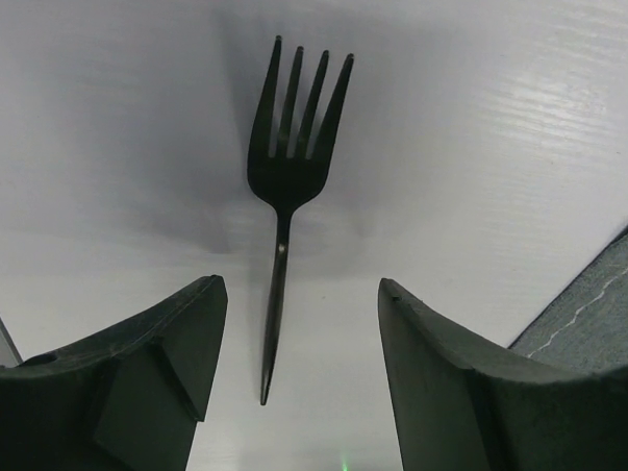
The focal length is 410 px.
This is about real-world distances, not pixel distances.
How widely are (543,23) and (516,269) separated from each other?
0.364 feet

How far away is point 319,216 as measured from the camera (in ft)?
0.499

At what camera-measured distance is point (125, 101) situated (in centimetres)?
11.4

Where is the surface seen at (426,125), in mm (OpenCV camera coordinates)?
(36, -35, 130)

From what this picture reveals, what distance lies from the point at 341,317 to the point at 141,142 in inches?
4.78

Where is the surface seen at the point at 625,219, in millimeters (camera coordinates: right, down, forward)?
(133, -7, 172)

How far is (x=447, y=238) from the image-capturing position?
0.551ft

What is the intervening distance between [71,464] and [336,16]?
11.0cm

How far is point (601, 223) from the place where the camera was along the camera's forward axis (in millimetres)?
172

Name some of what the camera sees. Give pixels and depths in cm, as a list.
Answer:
- black fork (289, 173): 13.4 cm

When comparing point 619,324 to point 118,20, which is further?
point 619,324

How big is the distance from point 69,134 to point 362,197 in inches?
3.77

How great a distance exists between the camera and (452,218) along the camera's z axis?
160mm

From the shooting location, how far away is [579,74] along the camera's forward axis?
123 mm

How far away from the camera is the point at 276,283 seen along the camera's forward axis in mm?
162

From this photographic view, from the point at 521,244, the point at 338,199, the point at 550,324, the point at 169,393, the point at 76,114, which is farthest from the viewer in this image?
the point at 550,324

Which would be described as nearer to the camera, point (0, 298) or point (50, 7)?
point (50, 7)

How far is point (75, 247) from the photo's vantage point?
15.0 centimetres
